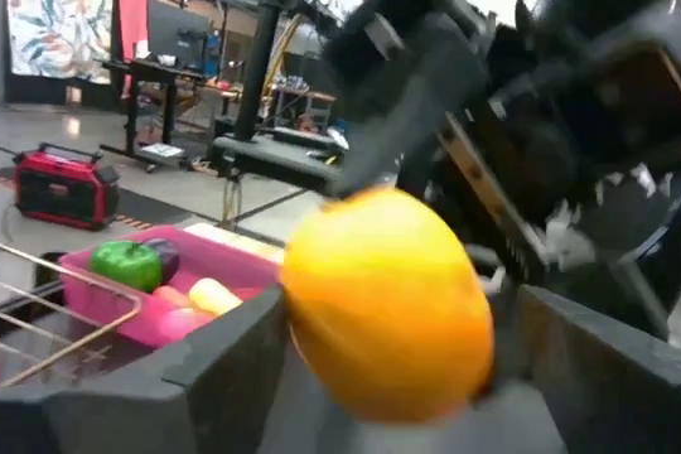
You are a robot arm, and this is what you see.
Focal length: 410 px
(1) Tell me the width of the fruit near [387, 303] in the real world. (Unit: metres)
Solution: Close to 0.051 m.
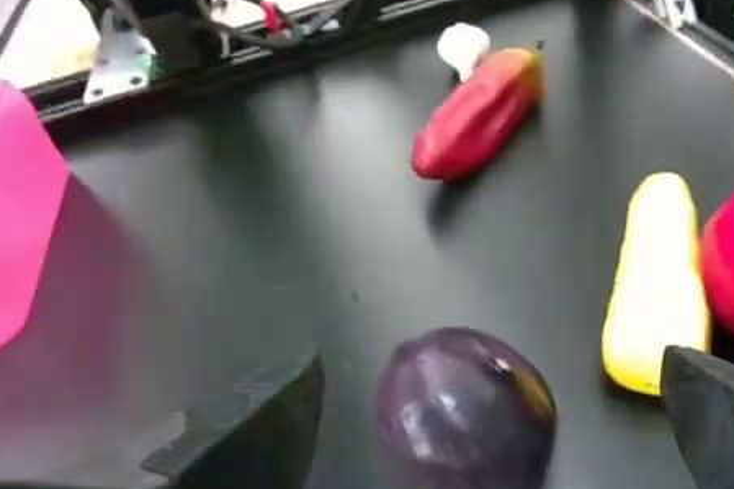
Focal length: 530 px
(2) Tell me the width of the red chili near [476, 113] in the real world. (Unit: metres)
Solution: Close to 0.046 m.
